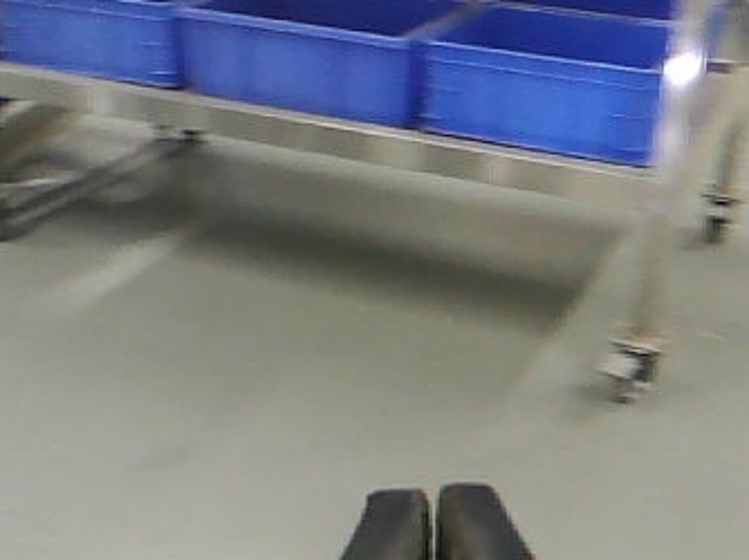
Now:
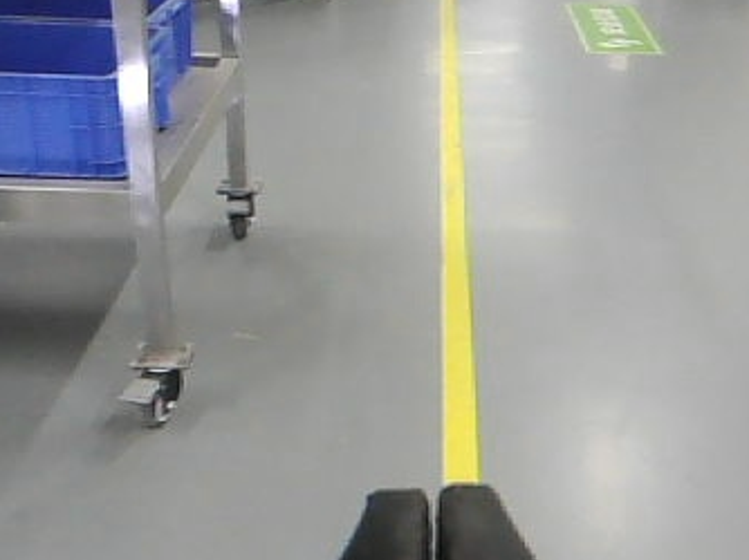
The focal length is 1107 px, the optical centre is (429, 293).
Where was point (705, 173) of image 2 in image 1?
out of view
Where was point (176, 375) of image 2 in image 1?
[651, 358]
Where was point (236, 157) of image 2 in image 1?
[724, 164]
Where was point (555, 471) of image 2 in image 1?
out of view
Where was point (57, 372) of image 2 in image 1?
[534, 336]
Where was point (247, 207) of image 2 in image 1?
[725, 213]
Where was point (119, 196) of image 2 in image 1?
[640, 182]
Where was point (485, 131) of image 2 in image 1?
out of view
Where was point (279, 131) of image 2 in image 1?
out of view
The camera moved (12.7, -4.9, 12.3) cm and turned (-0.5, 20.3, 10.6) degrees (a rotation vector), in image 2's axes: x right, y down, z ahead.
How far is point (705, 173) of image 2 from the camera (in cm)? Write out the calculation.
Same point in image 1: out of view, so can't triangulate
Depth by eye: about 290.9 cm
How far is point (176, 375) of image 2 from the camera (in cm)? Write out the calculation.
Same point in image 1: (651, 358)
Lens distortion: small
With the camera's turn undone = (651, 358) rotated by (0.5, -20.3, -10.6) degrees = (264, 343)
Parallax in x = 264 - 176 = 88 px
Pixels from centre = 264 - 429 = -165 px
Depth = (focal length * move right - pixels from centre * move ahead) / parallax = (1107 * 12.7 - (-165) * 12.3) / 88 = (14058.9 - (-2029.5)) / 88 = 16088.4 / 88 = 182.8 cm
